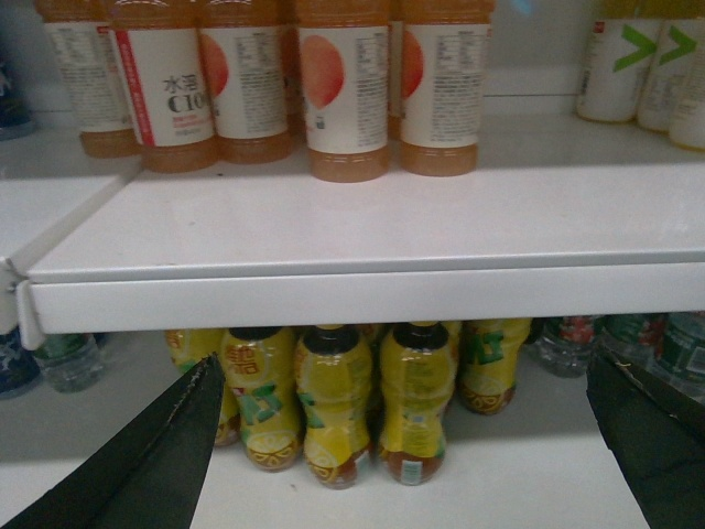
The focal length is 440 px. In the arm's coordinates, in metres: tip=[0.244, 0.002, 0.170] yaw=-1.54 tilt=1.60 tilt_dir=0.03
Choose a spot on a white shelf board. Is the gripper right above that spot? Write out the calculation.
White shelf board: pixel (532, 465)
Where the gripper would land: (393, 510)
Offset right in the image ≈ 0.167 m
Offset up in the image ≈ 0.223 m
Image right, in the arm's axes = (cos(yaw), sin(yaw)) = (cos(-1.54), sin(-1.54)) = (0.031, -1.000)
Image up, in the arm's axes = (-sin(yaw), cos(yaw)) = (1.000, 0.031)
Move = offset right × image right + offset up × image up = 0.167 × (0.031, -1.000) + 0.223 × (1.000, 0.031) = (0.228, -0.160) m
Target = tip + move = (0.244, 0.002) + (0.228, -0.160) = (0.472, -0.158) m
Distance to move = √(0.228² + (-0.160)²) = 0.279 m
Lined up (within 0.02 m)? 0.279 ≥ 0.02, so no
